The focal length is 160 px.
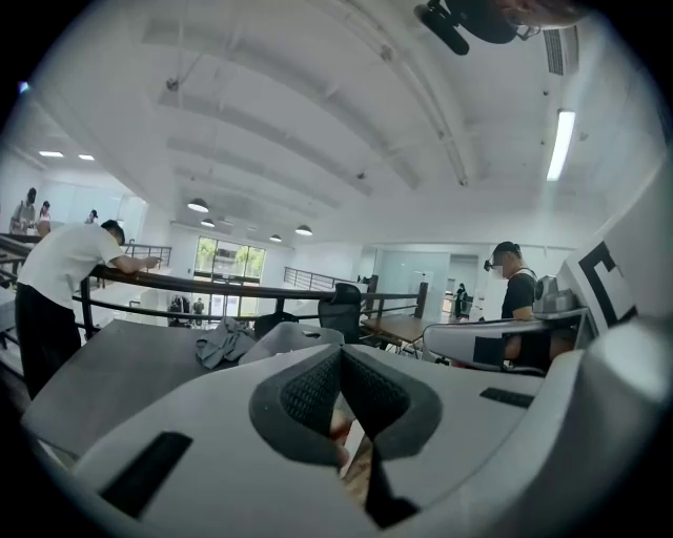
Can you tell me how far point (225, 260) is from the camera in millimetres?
5269

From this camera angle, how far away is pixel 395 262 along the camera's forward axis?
4.808 meters

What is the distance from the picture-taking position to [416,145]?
196.2 cm

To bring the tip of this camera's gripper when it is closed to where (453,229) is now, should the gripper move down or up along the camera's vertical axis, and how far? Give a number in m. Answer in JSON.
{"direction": "up", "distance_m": 0.768}

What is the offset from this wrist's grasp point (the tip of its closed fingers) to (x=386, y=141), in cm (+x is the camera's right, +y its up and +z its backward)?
(80.1, 208.0, -196.2)

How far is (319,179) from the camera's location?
11.612 ft

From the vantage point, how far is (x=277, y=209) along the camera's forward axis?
4873 millimetres

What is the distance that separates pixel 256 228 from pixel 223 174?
2359 mm

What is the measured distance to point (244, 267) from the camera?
5680 mm

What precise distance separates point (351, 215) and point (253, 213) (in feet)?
10.879

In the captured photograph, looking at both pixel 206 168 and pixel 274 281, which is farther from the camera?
pixel 274 281

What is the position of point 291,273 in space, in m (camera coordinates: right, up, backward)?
(-1.746, -0.239, -6.145)

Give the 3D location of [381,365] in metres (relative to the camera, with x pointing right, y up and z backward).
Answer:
(0.024, -0.053, -0.076)

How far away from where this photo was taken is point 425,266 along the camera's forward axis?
13.909ft

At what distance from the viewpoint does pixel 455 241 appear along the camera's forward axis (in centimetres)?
248.6

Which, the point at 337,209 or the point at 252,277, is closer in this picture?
the point at 337,209

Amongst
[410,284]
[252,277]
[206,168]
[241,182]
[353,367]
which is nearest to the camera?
[353,367]

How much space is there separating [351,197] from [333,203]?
61.9 centimetres

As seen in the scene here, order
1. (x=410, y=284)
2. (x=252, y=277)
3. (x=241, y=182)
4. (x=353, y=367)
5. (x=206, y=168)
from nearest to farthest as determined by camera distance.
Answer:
(x=353, y=367), (x=206, y=168), (x=241, y=182), (x=410, y=284), (x=252, y=277)

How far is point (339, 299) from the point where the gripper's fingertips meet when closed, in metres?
0.935

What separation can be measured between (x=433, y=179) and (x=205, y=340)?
12.788 ft

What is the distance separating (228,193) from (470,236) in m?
5.968

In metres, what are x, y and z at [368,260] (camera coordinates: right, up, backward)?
(1.018, 0.239, -4.851)

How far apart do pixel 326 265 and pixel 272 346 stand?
4765 mm

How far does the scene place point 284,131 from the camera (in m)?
2.160

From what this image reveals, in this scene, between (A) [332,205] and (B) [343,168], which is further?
(A) [332,205]

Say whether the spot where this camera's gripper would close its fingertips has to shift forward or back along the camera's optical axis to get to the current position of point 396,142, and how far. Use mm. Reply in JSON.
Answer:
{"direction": "forward", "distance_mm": 1921}
